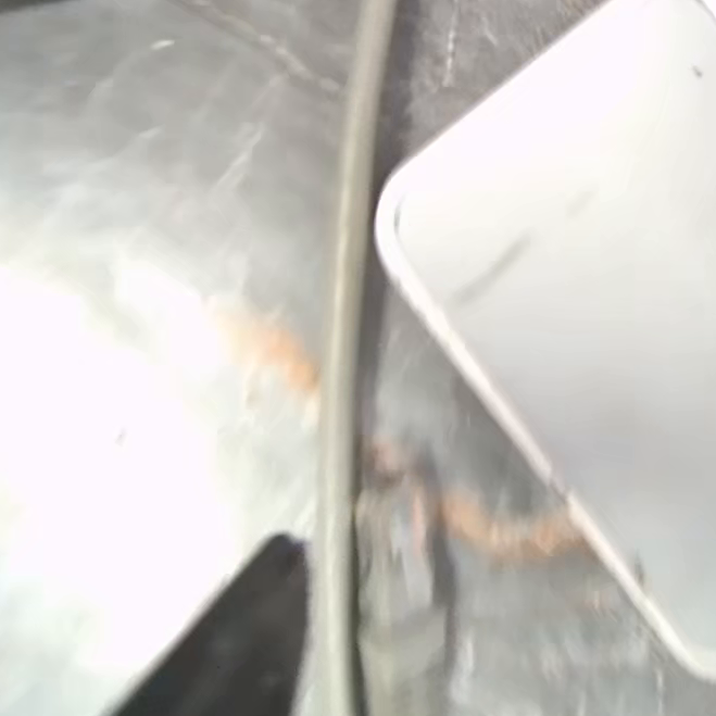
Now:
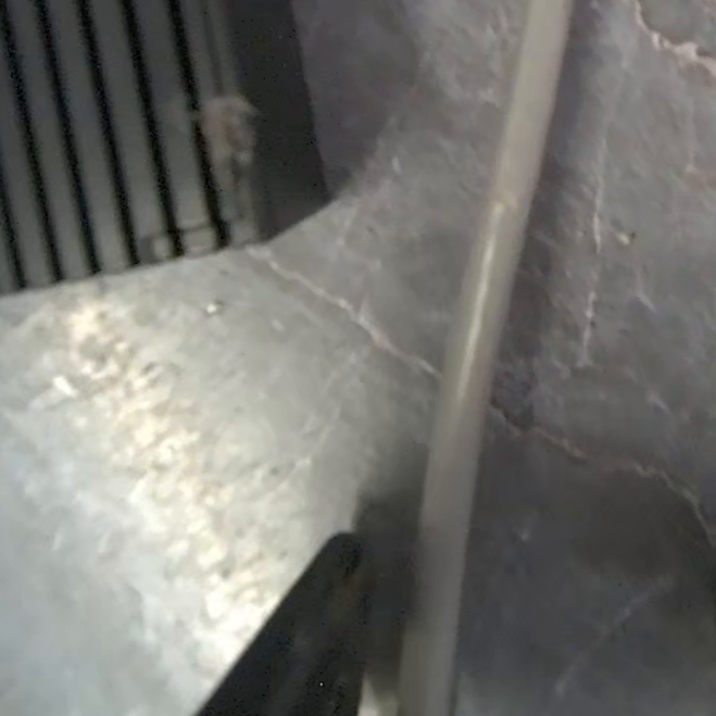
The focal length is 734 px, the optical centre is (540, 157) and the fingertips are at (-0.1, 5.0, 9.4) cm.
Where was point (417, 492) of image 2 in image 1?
[328, 181]
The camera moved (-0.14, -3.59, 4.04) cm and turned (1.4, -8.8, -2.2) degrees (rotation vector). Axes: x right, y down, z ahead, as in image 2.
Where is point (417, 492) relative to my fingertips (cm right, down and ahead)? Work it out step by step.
Same point in image 1: (328, 181)
Lens distortion: small
Corrected for the turn = (328, 181) rotated by (-1.4, 8.8, 2.2) degrees = (445, 192)
Parallax in y = 192 - 492 = -300 px
Pixels from centre = 192 - 157 = 35 px
Depth = (focal length · move down - pixels from centre · move ahead) / parallax = (734 · (-3.59) - 35 · 4.04) / (-300) = (-2635.06 - 141.4) / (-300) = -2776.46 / (-300) = 9.3 cm
Right of the camera ≈ -1.6 cm
Down from the camera ≈ 4.0 cm
Offset = (right, down, depth) - fingertips = (-1.6, 4.0, 9.3) - (-0.1, 5.0, 9.4) = (-1.5, -1.0, -0.1) cm
Would closing now pinch that exact spot? maybe
